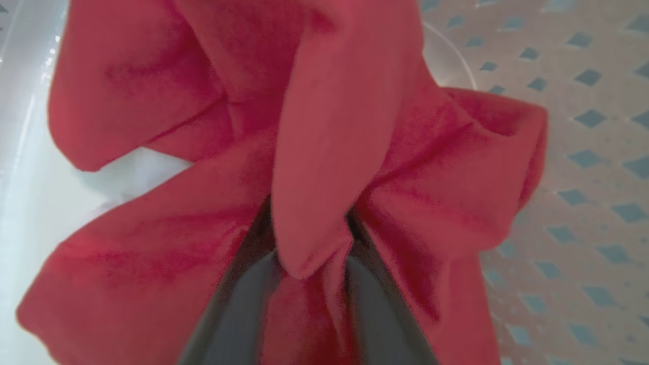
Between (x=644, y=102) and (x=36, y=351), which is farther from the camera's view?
(x=36, y=351)

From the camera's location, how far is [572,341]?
0.342 ft

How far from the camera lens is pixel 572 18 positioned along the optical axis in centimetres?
9.2

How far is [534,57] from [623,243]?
0.066 m

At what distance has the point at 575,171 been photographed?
0.358ft

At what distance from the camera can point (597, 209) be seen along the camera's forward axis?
10.3 centimetres

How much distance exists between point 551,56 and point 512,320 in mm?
97

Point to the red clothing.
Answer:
(158, 264)

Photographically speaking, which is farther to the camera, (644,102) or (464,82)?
(464,82)

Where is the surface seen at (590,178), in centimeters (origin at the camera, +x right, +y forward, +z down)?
(8.6, 10.5, -0.1)

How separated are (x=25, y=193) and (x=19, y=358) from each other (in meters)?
0.072

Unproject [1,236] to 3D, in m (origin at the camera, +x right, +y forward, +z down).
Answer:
(-0.123, 0.104, 0.021)

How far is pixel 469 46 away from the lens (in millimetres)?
126

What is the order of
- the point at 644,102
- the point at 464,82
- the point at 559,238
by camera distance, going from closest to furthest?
the point at 644,102 → the point at 559,238 → the point at 464,82

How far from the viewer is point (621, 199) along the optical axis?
3.83 inches

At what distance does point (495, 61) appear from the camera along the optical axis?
0.125 m

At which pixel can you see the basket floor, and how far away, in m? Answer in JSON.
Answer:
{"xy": [590, 157], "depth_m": 0.104}

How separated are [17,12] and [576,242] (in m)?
0.193

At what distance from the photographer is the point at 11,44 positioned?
85mm
